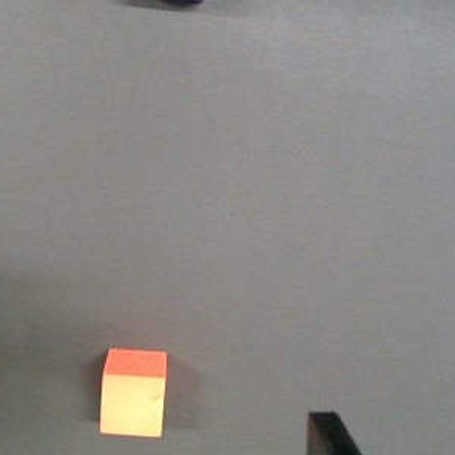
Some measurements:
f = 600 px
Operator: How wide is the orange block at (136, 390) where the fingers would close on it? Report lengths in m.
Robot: It's about 0.06 meters across.
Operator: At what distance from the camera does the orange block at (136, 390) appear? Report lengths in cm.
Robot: 57 centimeters.
